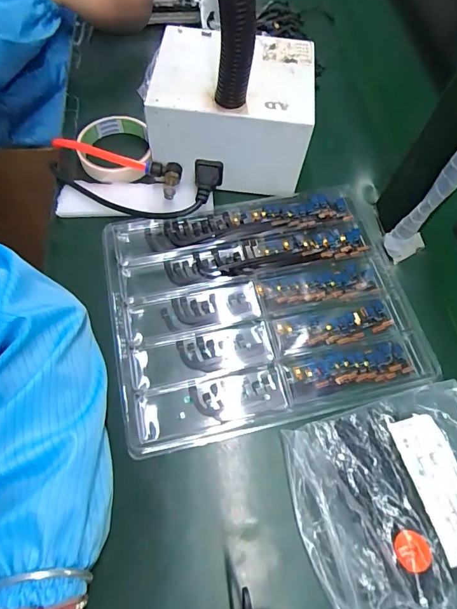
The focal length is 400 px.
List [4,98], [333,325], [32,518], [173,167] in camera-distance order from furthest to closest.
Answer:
1. [4,98]
2. [173,167]
3. [333,325]
4. [32,518]

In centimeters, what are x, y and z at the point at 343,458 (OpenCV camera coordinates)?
(9.1, 12.1, 32.7)

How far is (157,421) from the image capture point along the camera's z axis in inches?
13.10

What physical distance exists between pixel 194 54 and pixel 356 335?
1.037 feet

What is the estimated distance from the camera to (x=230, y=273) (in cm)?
38.1

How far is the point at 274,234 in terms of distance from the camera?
40.6 cm

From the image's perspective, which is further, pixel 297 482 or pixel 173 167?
pixel 173 167

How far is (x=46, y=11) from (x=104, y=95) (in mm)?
109

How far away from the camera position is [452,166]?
310 millimetres

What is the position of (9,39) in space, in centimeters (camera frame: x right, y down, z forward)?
(-25.2, -30.6, 43.8)

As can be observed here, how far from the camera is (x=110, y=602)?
283mm

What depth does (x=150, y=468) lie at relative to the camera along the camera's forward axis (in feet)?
1.062

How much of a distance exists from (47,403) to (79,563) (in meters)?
0.100

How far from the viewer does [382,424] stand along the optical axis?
1.103ft

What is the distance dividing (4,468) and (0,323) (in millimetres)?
90

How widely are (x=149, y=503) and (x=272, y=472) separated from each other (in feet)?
0.319

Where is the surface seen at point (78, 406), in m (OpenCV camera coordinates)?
(-0.107, 0.072, 0.290)

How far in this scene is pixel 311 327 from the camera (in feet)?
1.221

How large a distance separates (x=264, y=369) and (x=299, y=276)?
9.9 centimetres

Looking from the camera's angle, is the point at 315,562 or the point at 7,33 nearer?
the point at 315,562

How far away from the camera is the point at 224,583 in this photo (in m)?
0.297

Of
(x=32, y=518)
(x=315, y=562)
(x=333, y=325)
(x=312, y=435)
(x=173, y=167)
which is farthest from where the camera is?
(x=173, y=167)

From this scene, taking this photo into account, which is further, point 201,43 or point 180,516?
point 201,43
